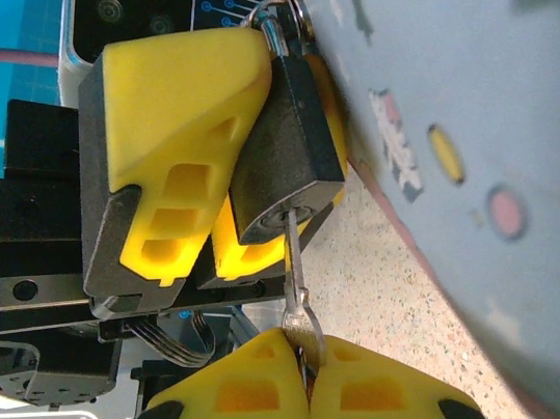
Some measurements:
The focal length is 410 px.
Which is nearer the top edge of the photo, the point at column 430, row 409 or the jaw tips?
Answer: the jaw tips
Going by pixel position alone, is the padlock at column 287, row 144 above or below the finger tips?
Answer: above
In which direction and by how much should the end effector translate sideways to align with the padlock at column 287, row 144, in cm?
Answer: left 0.5
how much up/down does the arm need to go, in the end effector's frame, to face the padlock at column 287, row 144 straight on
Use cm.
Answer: up 4.8
